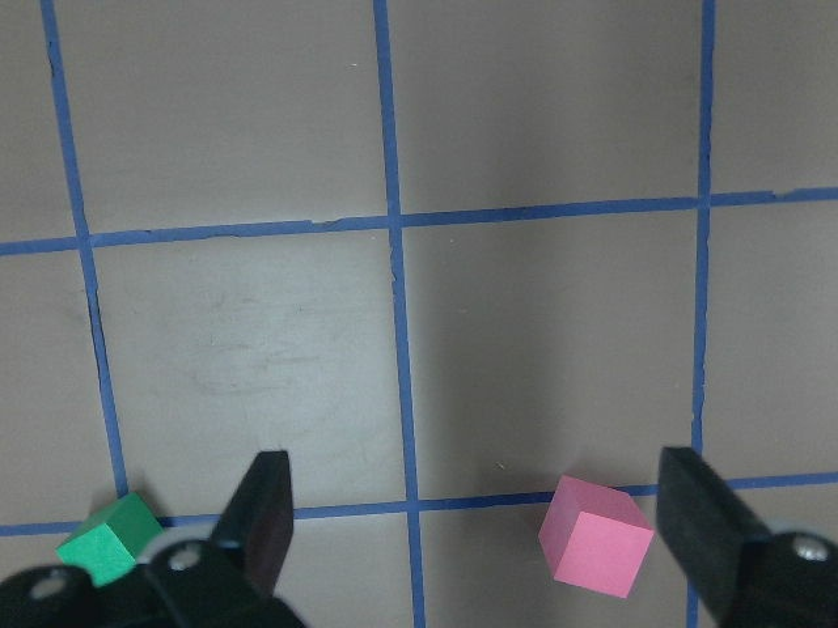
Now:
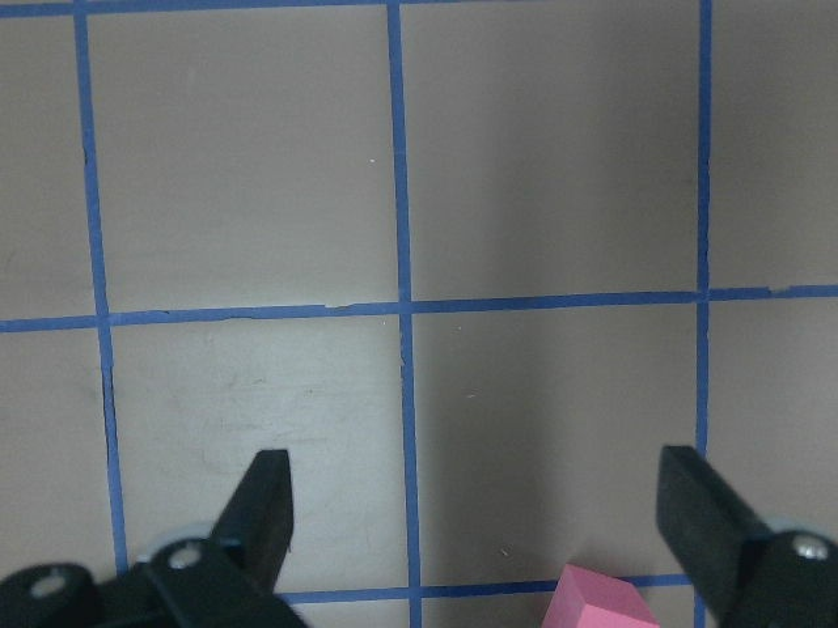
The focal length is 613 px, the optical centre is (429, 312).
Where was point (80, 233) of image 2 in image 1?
[53, 150]
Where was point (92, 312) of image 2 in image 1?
[71, 233]
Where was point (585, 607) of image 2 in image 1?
[581, 515]
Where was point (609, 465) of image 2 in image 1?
[605, 377]
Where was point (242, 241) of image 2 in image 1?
[222, 154]
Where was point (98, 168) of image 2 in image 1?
[66, 79]
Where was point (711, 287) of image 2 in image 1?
[713, 192]
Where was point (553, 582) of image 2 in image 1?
[549, 493]
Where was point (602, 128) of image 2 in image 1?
[599, 23]
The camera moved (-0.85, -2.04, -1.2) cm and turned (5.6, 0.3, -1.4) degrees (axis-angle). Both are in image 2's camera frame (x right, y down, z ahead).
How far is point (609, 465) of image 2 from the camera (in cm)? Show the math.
In image 1: (605, 377)
Lens distortion: small
Corrected for the turn = (605, 377) rotated by (-5.6, -0.3, 1.4) degrees = (602, 443)
Parallax in y = 443 − 465 = -22 px
Pixels from centre = 443 − 312 = 131 px
Depth = (focal length × move down − pixels from centre × move ahead) / parallax = (613 × (-2.04) − 131 × (-1.2)) / (-22) = (-1250.52 − (-157.2)) / (-22) = -1093.32 / (-22) = 49.7 cm
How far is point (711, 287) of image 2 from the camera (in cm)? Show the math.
In image 1: (713, 192)
Lens distortion: small
Corrected for the turn = (713, 192) rotated by (-5.6, -0.3, 1.4) degrees = (707, 260)
Parallax in y = 260 − 287 = -27 px
Pixels from centre = 260 − 312 = -52 px
Depth = (focal length × move down − pixels from centre × move ahead) / parallax = (613 × (-2.04) − (-52) × (-1.2)) / (-27) = (-1250.52 − 62.4) / (-27) = -1312.92 / (-27) = 48.6 cm
